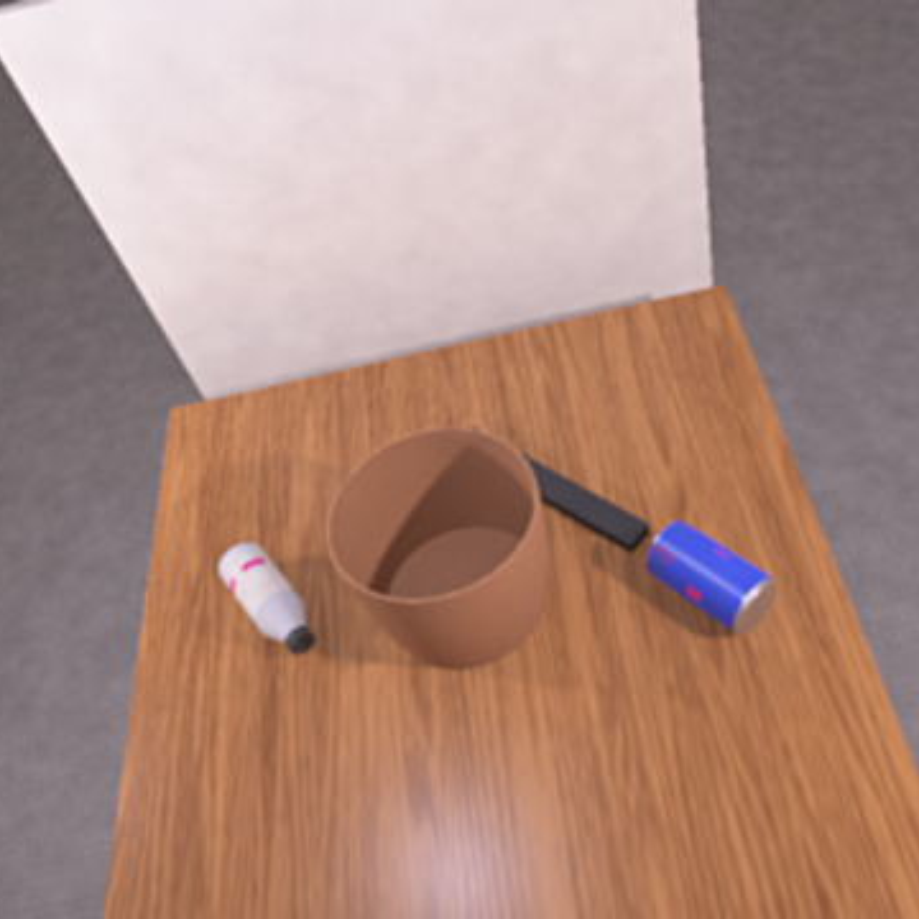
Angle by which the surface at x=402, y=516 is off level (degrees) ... 82°
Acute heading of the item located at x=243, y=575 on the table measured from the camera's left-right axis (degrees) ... 54°
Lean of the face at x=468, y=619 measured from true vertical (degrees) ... 4°
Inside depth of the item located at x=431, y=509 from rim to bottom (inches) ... 6 inches
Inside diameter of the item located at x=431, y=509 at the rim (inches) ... 8 inches
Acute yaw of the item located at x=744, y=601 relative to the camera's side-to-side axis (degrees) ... 48°
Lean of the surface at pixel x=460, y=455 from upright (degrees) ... 3°
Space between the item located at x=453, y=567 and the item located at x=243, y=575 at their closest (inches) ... 3 inches
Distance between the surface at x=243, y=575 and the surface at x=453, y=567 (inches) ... 9 inches
